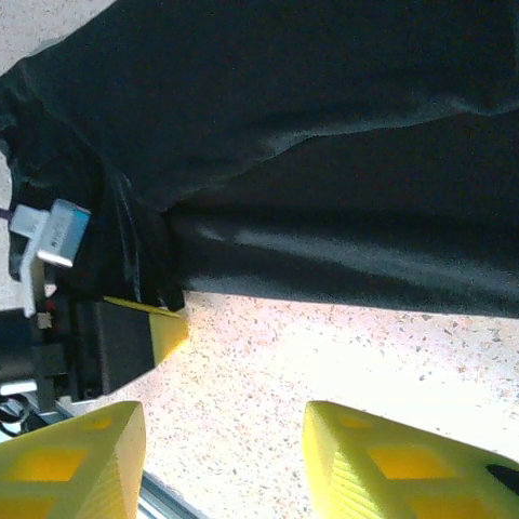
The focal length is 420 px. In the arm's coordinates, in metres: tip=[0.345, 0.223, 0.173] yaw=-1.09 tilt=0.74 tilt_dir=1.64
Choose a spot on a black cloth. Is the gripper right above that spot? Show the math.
Black cloth: at (183, 102)
Spot straight below the gripper: (421, 288)
Offset right in the picture ≈ -0.157 m
Offset up in the picture ≈ 0.106 m
Picture right, in the arm's axes = (cos(yaw), sin(yaw)) = (cos(-1.09), sin(-1.09)) = (0.462, -0.887)
Picture up, in the arm's axes = (-sin(yaw), cos(yaw)) = (0.887, 0.462)
Move = offset right × picture right + offset up × picture up = -0.157 × (0.462, -0.887) + 0.106 × (0.887, 0.462) = (0.021, 0.188) m
New position = tip + move = (0.345, 0.223) + (0.021, 0.188) = (0.366, 0.411) m
Distance to move = √(0.021² + 0.188²) = 0.189 m
Lined up (within 0.02 m)? 0.189 ≥ 0.02, so no
